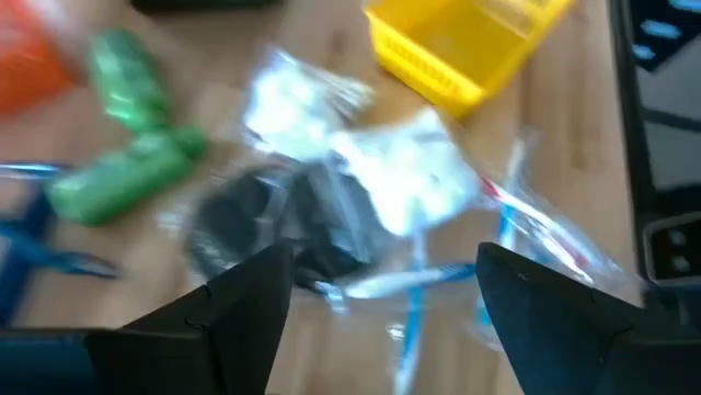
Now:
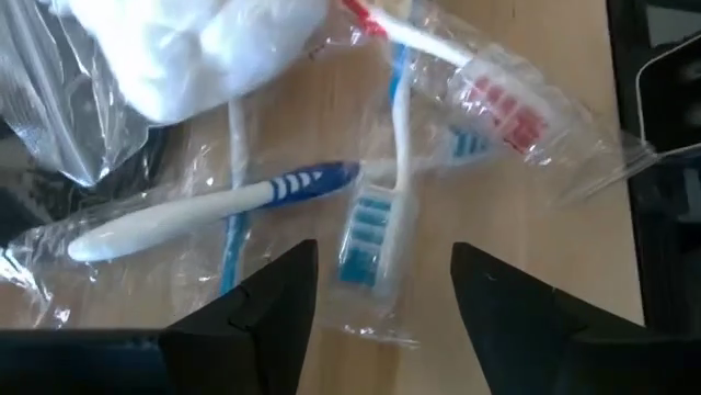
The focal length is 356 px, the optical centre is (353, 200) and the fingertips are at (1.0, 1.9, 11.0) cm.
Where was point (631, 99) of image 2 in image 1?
[642, 248]
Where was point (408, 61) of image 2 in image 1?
[515, 218]
